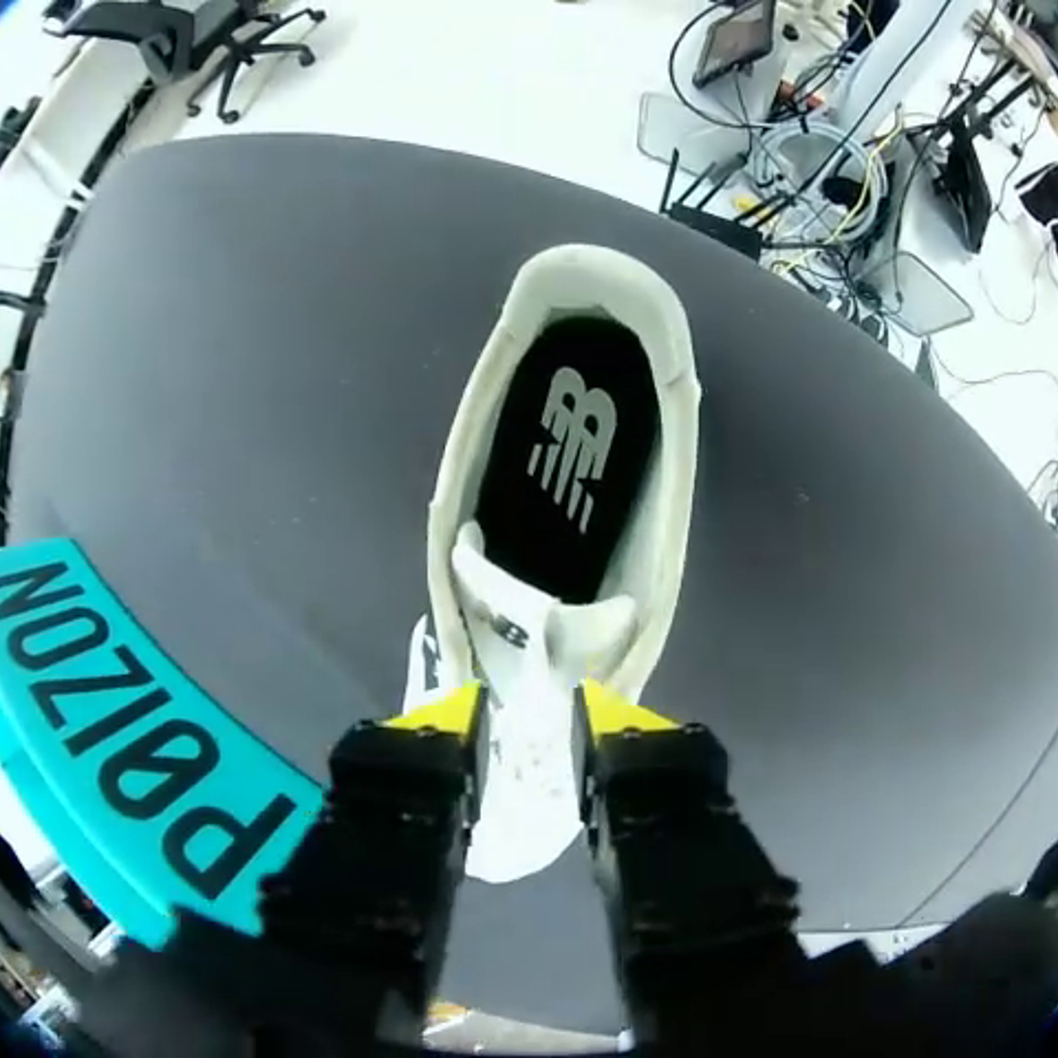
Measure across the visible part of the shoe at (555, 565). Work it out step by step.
Actual size ≈ 7.5 cm
Endpoints: (429, 547), (680, 583)
Size in pixels = √((680 - 429)² + (583 - 547)²) = 254 px
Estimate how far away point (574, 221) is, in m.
0.203
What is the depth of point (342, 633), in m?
0.244
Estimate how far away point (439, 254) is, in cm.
21.5
